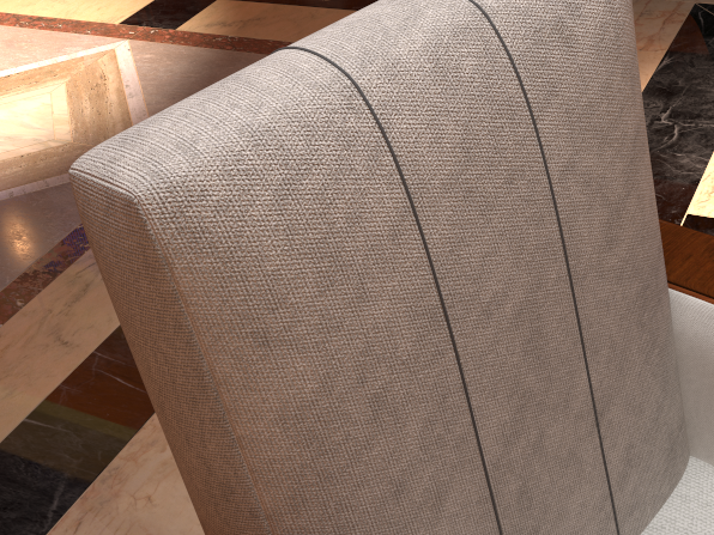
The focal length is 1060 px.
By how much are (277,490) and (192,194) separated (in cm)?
25

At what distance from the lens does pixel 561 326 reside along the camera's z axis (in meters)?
0.96

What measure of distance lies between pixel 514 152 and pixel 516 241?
75 mm

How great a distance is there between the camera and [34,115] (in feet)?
9.85

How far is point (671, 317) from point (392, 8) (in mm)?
493

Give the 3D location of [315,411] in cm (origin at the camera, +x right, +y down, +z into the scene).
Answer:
(-3, 11, 81)

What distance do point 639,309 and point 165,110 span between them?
1.70 ft

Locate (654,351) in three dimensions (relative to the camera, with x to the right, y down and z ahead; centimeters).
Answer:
(30, 8, 109)

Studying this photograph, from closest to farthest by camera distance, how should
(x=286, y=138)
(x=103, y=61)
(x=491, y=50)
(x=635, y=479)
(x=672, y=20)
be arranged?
1. (x=286, y=138)
2. (x=491, y=50)
3. (x=635, y=479)
4. (x=672, y=20)
5. (x=103, y=61)

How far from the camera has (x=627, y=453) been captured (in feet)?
3.55

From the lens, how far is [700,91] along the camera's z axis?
256 cm

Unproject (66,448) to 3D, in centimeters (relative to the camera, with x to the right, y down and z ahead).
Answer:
(-51, 31, 191)

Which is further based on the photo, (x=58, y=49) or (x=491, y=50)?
(x=58, y=49)

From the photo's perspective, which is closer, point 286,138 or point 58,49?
point 286,138

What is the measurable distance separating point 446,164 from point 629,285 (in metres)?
0.29

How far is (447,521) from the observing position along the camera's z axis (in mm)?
924

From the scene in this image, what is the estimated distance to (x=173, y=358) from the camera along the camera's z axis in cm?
77

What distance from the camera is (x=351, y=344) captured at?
0.81 m

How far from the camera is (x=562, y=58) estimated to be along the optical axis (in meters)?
0.89

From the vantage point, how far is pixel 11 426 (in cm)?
198

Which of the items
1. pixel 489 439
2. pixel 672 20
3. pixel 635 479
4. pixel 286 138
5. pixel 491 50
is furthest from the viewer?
pixel 672 20

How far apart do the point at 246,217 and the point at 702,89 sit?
2098 mm
